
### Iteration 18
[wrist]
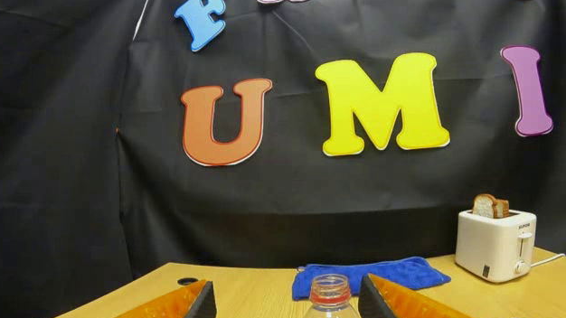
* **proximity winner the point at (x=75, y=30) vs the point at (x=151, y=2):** the point at (x=75, y=30)

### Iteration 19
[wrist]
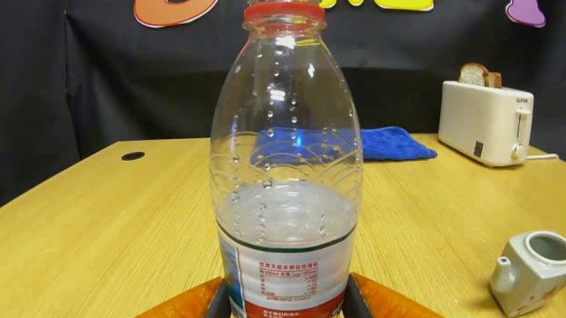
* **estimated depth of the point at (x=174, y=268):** 22.7 centimeters
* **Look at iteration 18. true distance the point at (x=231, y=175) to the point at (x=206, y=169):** 7.8 centimeters

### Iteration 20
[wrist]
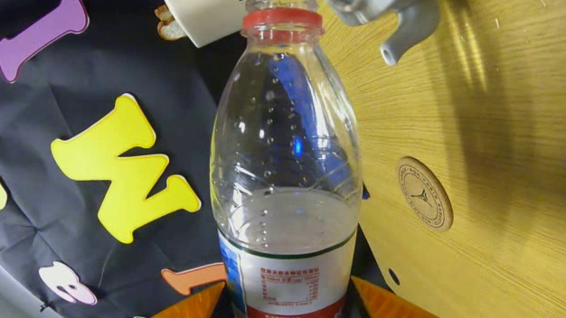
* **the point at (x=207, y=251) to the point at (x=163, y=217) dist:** 14.5 centimeters
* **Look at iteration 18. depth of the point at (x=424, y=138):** 65.0 centimeters
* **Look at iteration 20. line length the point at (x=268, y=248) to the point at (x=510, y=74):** 15.5 centimeters
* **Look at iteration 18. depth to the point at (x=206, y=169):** 77.3 centimeters
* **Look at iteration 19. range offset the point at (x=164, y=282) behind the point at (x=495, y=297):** 5.4 centimeters
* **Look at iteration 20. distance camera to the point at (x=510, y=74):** 11.3 centimeters
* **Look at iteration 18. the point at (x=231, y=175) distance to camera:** 75.1 centimeters
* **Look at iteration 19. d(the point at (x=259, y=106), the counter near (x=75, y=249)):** 29.5 centimeters
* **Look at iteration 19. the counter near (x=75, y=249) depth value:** 24.1 centimeters
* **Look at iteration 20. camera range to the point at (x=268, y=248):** 10.0 centimeters
